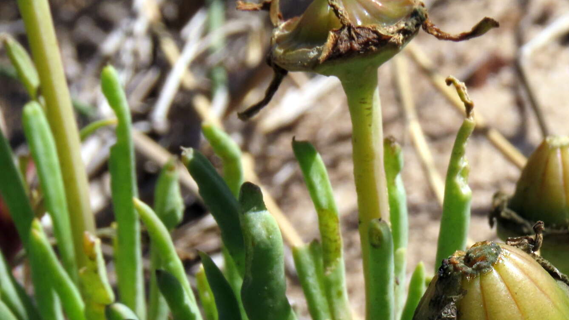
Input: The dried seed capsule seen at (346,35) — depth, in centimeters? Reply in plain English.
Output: From the lens, the dried seed capsule seen at (346,35) is about 14.3 cm away.
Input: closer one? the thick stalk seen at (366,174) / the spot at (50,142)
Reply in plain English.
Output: Between the spot at (50,142) and the thick stalk seen at (366,174), the nearer to the camera turns out to be the thick stalk seen at (366,174).
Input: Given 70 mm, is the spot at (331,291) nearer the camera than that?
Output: No.
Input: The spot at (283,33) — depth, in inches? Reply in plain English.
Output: The spot at (283,33) lies at roughly 5.9 in from the camera.
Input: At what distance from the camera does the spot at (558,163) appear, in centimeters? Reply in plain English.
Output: The distance from the camera to the spot at (558,163) is 16.4 cm.
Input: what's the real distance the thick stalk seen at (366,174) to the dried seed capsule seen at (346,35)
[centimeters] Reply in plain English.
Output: Measured point to point, the thick stalk seen at (366,174) and the dried seed capsule seen at (346,35) are 1.9 cm apart.
